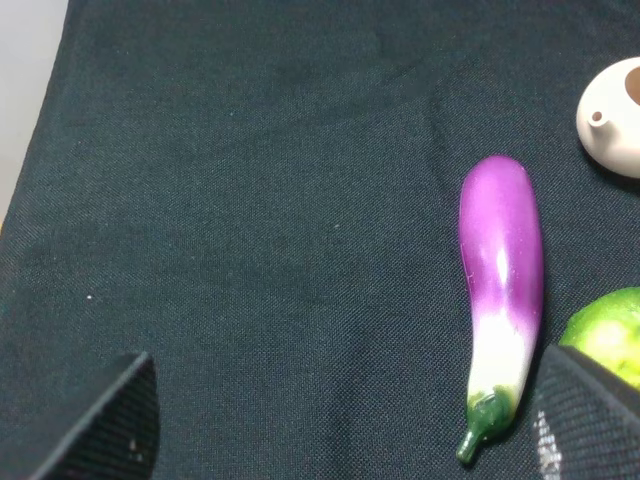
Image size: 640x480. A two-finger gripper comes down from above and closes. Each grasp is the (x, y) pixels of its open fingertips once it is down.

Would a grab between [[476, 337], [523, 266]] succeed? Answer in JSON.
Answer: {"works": false, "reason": "too_narrow"}

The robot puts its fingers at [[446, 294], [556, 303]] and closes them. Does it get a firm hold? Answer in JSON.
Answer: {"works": true}

